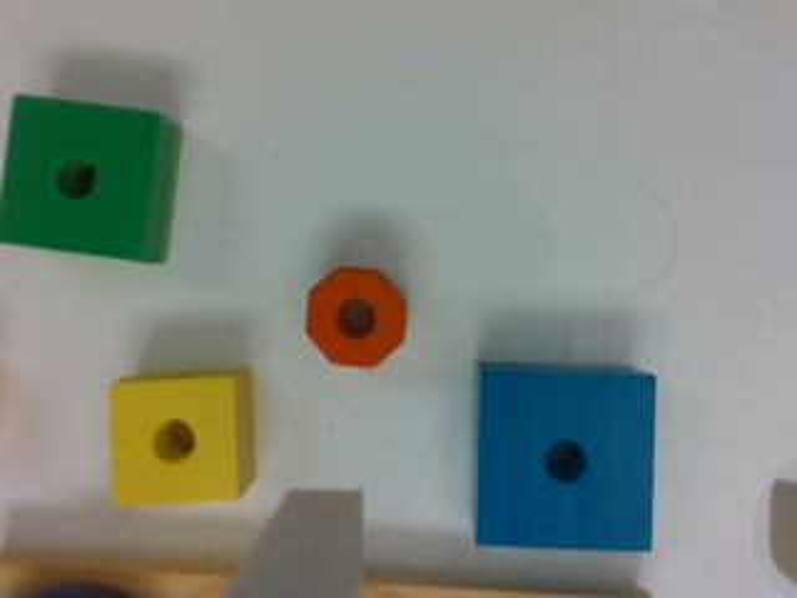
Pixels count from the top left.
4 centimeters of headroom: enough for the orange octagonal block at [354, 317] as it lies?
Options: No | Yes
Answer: Yes
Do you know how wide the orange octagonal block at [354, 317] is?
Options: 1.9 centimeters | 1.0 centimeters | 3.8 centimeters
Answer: 3.8 centimeters
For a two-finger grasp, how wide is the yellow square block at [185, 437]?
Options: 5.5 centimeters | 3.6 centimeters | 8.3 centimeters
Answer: 5.5 centimeters
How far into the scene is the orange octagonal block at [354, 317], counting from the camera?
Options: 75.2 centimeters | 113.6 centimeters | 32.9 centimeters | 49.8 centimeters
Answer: 32.9 centimeters
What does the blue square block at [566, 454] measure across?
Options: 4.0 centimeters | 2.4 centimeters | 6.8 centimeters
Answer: 6.8 centimeters
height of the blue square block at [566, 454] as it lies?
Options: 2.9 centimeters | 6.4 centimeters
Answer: 2.9 centimeters
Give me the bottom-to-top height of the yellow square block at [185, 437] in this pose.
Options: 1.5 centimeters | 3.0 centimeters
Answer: 3.0 centimeters
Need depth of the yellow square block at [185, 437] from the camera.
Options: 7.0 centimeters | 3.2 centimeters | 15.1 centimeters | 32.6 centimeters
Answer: 32.6 centimeters
